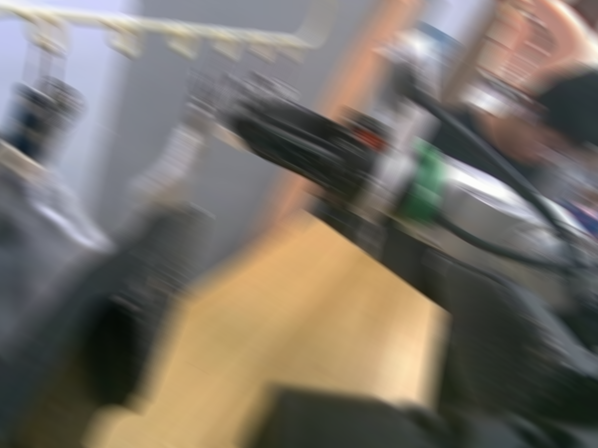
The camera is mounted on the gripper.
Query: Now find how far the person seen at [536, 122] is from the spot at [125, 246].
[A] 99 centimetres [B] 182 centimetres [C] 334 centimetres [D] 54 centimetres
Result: A
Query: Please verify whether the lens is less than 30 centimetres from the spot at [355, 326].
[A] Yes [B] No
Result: B
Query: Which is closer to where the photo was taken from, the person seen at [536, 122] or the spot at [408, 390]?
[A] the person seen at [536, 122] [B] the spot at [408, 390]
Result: B
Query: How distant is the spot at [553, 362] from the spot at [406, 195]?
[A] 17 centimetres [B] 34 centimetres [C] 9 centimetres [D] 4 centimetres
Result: A
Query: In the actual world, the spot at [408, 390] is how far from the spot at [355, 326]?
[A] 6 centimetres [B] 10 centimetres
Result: B
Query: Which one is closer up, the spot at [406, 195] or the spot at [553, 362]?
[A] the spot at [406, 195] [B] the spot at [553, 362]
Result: B
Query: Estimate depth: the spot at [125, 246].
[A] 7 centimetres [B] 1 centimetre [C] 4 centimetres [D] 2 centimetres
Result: A
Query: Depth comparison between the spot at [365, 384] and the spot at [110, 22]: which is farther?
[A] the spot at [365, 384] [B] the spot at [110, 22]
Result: A
